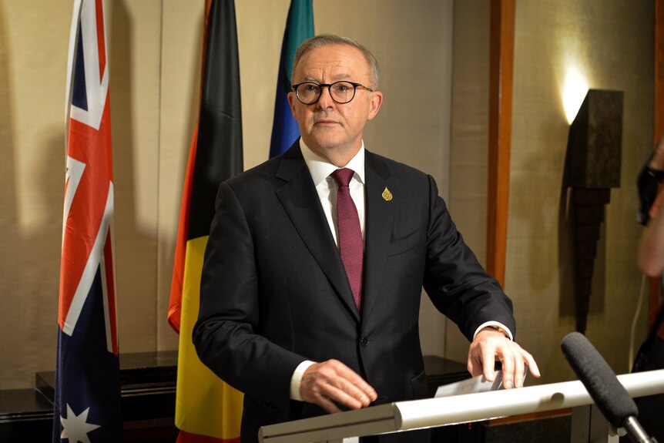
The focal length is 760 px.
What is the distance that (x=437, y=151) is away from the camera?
436 centimetres

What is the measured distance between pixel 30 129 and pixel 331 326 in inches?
79.8

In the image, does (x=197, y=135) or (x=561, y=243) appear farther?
(x=561, y=243)

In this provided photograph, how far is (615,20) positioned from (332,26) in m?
1.66

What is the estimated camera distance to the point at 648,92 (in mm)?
4438

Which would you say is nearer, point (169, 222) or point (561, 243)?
point (169, 222)

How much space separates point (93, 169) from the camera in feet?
9.05

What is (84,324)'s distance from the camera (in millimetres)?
2723

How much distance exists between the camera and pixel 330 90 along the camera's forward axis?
6.47 feet

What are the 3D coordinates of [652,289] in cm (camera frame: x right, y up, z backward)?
(183, -39, -435)

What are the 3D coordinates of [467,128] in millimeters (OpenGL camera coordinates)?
(756, 521, -4254)

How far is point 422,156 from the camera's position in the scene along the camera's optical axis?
4.32m

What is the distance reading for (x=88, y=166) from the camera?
2754 millimetres

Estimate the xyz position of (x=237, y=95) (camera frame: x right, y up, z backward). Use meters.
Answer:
(-0.37, 0.50, -2.99)

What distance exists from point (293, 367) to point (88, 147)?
59.6 inches

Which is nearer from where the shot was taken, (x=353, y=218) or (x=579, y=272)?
(x=353, y=218)

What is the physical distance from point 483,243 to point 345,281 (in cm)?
234

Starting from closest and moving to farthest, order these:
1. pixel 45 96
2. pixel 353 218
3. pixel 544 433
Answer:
pixel 353 218, pixel 45 96, pixel 544 433

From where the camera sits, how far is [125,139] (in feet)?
11.5

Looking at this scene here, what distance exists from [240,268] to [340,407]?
1.79 feet

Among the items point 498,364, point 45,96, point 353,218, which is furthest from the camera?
point 45,96

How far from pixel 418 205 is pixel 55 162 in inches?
76.1

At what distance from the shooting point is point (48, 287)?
336 centimetres
